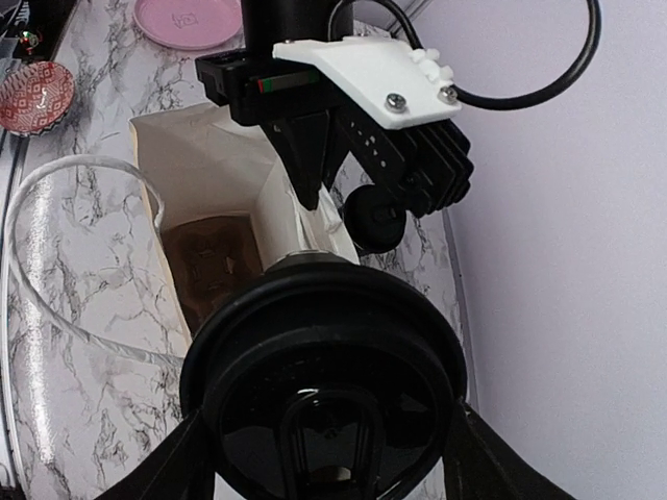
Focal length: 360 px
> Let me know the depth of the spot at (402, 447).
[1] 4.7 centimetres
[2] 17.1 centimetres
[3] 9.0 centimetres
3
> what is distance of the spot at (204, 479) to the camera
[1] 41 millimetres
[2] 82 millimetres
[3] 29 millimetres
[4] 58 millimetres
2
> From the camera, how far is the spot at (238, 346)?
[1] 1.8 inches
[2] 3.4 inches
2
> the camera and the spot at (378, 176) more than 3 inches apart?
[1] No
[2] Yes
2
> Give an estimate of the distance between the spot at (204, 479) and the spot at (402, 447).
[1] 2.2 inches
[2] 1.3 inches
1
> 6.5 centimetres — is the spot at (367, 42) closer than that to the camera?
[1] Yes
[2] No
2
